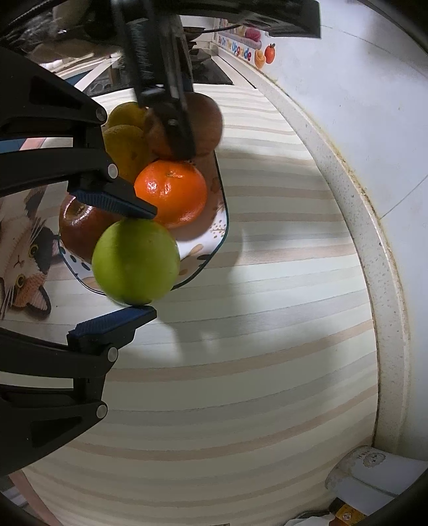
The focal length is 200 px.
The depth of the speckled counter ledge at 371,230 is 178 mm.
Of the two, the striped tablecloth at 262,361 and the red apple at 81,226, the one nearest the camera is the red apple.
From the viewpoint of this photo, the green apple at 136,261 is 93 mm away.
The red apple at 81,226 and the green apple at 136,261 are 64 mm apart.
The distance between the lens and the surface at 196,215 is 165 mm.
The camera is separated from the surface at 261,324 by 169 mm.
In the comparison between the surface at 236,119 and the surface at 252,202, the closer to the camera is the surface at 252,202.
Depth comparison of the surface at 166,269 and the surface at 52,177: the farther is the surface at 166,269.
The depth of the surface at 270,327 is 169 mm.
